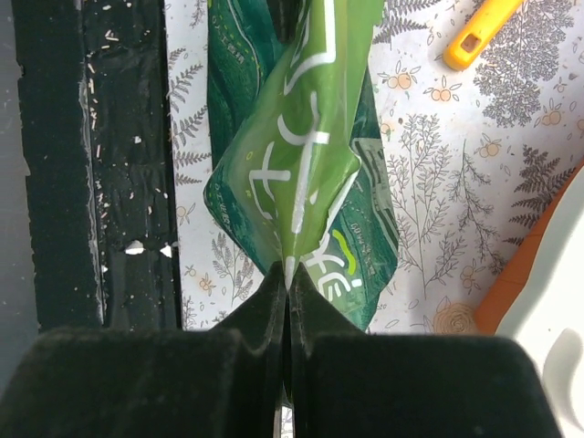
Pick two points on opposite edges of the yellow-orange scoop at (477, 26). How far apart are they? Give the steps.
Real size ≈ 2.1 cm
Edge pixels: (470, 20), (491, 37)
Apparent size = √((491 − 470)² + (37 − 20)²) = 27 px
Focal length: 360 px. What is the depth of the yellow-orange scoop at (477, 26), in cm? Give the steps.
Distance = focal length × real size / apparent size = 360 × 2.1 / 27 = 28.0 cm
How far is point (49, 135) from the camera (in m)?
0.297
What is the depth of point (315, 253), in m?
0.165
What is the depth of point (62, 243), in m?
0.300
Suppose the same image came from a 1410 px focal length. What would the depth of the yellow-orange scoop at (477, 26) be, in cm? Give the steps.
Distance = focal length × real size / apparent size = 1410 × 2.1 / 27 = 109.7 cm
